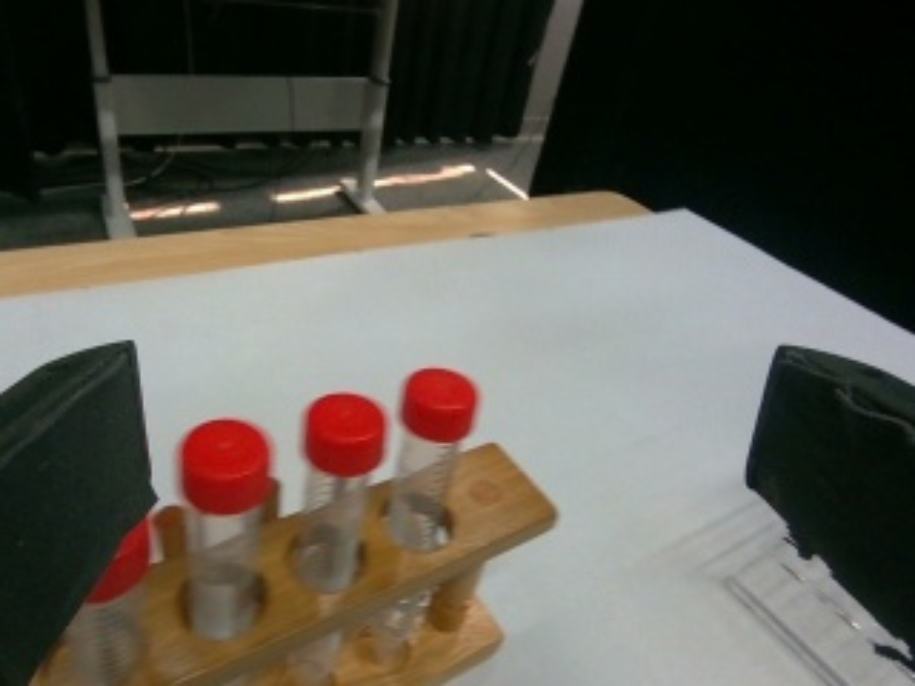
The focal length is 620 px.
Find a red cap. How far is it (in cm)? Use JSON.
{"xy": [344, 418], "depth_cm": 15.0}
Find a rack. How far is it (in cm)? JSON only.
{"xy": [501, 510], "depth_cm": 19.6}
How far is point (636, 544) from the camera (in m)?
0.299
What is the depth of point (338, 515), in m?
0.157
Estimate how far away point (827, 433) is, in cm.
7.3
